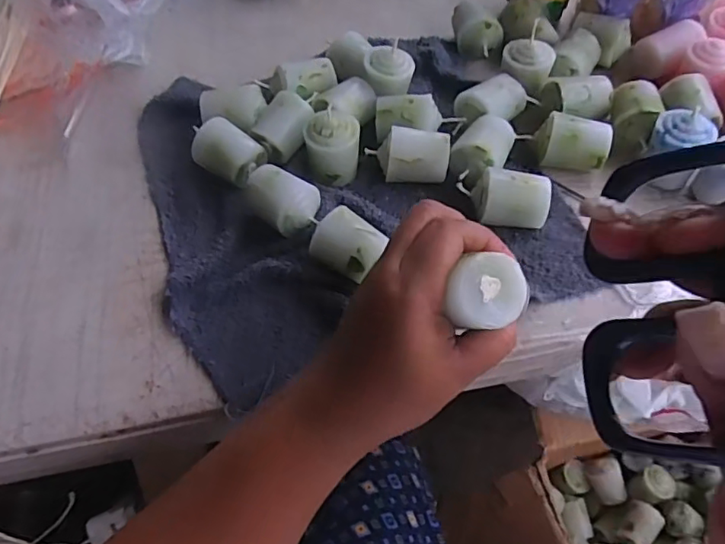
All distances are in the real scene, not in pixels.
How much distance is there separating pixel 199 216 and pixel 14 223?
0.134m

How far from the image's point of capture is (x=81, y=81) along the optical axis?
45.4 cm

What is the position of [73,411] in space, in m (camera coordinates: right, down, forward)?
(-0.168, 0.081, 0.330)

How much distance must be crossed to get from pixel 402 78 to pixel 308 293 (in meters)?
0.184

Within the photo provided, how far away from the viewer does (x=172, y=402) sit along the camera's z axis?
0.332m

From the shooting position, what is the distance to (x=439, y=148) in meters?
0.389

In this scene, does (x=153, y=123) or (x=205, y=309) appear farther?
(x=153, y=123)

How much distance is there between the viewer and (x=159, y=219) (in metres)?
0.397

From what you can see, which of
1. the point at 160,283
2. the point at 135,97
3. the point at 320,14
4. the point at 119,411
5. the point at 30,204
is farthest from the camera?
the point at 320,14

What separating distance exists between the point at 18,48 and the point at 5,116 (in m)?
0.065

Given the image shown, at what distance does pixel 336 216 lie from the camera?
1.160 ft

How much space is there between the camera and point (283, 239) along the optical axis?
1.248 feet

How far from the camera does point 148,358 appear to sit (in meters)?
0.345

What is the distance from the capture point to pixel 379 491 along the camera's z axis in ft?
1.580

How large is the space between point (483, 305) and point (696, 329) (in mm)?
126

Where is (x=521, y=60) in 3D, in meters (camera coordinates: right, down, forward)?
(0.119, -0.159, 0.426)

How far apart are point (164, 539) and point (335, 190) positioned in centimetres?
23.4

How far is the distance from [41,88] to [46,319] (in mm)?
217

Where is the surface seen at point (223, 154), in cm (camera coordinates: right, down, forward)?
(-9.6, -8.1, 39.0)

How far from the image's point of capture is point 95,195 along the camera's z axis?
421mm

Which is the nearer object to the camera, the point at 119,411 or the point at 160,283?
the point at 119,411

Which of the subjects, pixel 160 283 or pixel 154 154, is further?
pixel 154 154

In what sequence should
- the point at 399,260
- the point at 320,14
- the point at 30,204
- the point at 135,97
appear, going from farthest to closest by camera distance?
1. the point at 320,14
2. the point at 135,97
3. the point at 30,204
4. the point at 399,260
